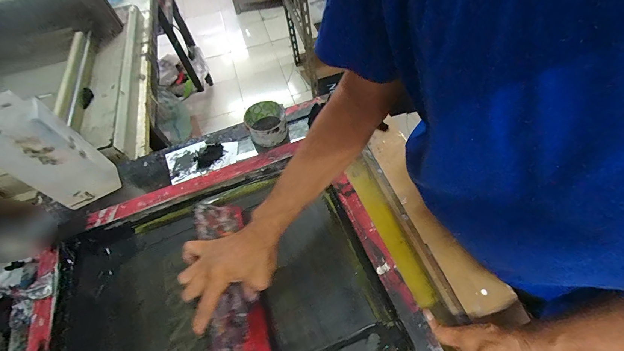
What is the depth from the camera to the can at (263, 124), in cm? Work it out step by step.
Opposite edges: (265, 100), (265, 147)
Physical size across the line of sight ~ 9.6 cm
Size in the image = 147 - 100 = 47 px
Focal length ~ 290 px
Depth = focal length * physical size / size in the image = 290 * 9.6 / 47 = 59.2 cm
